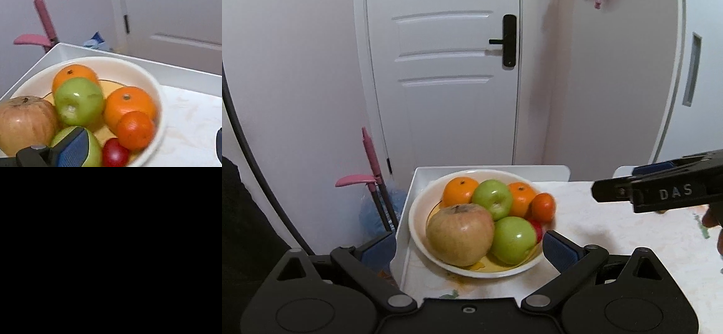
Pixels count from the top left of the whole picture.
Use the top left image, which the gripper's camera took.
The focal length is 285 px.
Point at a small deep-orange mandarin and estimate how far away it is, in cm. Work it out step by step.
Position in the image: (135, 130)
Edge pixels: (123, 146), (146, 114)
Apparent size = sqrt((146 - 123)^2 + (146 - 114)^2) = 39 px
Physical size: about 3.9 cm
Distance = focal length * physical size / apparent size = 285 * 3.9 / 39 = 28.5 cm
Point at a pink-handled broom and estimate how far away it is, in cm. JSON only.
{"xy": [45, 15], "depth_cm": 54.4}
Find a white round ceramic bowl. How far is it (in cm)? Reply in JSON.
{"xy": [146, 74], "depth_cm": 35.9}
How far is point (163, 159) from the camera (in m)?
0.300
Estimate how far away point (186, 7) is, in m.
1.313
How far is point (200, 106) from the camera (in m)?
0.351
